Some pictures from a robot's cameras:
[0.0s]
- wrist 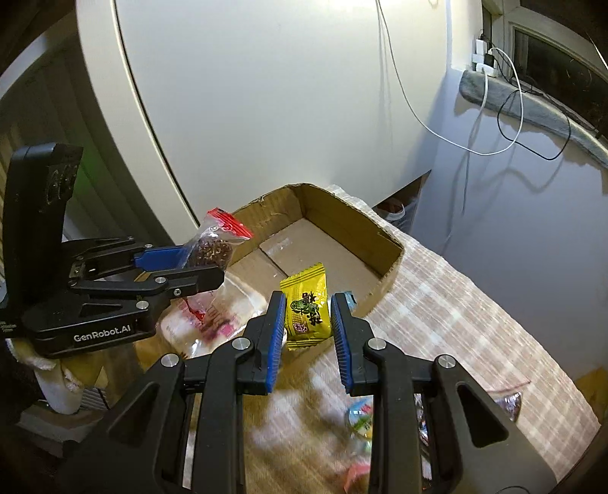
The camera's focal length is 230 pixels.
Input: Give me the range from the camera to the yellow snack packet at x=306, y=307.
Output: roughly 114 mm
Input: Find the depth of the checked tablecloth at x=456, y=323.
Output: roughly 201 mm
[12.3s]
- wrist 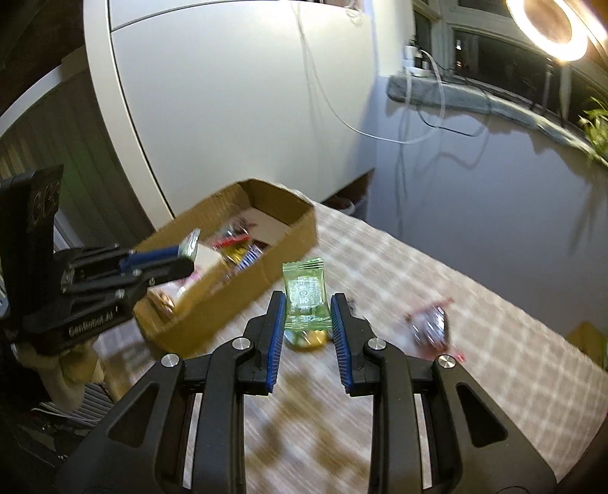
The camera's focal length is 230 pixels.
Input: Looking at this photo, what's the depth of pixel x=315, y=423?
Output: roughly 167 mm
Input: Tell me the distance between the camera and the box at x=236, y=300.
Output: roughly 248 mm
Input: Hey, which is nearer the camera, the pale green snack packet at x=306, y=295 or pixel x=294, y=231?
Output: the pale green snack packet at x=306, y=295
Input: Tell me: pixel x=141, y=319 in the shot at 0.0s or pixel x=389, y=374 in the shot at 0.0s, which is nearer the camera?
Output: pixel x=389, y=374 in the shot at 0.0s
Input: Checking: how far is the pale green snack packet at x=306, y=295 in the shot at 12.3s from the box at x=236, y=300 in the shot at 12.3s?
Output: roughly 135 mm
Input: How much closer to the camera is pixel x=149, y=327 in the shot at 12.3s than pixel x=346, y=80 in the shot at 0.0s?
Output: 76 mm
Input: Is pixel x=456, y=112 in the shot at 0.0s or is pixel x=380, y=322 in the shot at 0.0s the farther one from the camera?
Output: pixel x=456, y=112 in the shot at 0.0s
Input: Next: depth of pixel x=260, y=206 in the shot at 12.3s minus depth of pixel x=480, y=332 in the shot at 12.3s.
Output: roughly 202 mm
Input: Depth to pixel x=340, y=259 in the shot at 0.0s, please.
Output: roughly 275 mm
